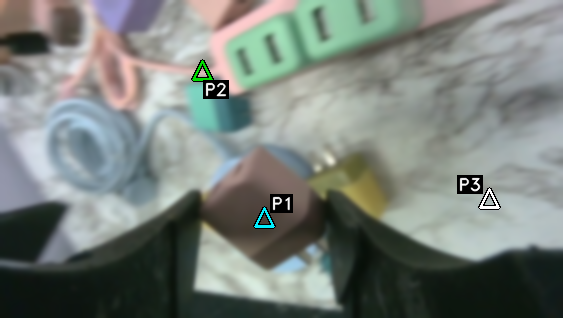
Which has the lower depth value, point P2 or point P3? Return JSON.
{"answer": "point P3"}
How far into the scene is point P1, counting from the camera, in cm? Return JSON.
{"answer_cm": 12.7}
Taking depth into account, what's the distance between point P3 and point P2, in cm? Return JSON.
{"answer_cm": 22.7}
